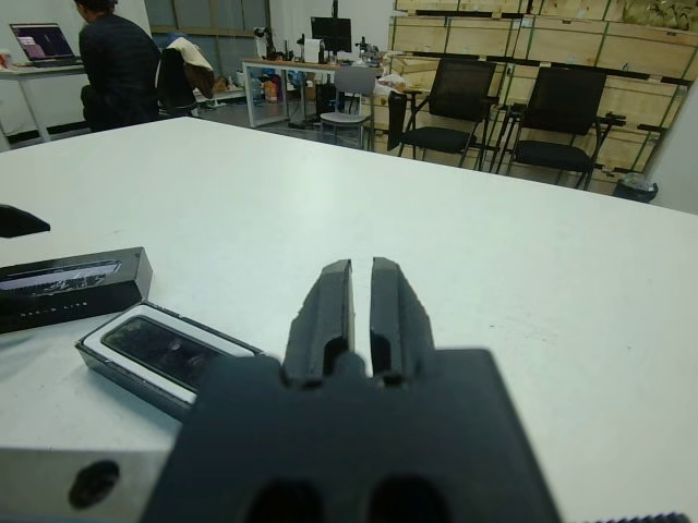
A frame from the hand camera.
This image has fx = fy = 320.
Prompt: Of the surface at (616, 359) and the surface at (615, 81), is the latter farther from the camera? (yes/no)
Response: Yes

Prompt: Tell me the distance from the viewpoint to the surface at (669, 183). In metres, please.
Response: About 2.07 meters

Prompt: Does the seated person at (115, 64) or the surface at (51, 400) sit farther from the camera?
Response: The seated person at (115, 64)

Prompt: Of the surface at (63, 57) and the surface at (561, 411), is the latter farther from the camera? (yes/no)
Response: No

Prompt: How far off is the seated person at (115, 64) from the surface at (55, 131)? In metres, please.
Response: About 2.16 meters

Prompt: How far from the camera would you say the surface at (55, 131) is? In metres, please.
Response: About 3.11 meters

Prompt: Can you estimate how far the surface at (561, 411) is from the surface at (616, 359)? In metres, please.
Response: About 0.08 meters

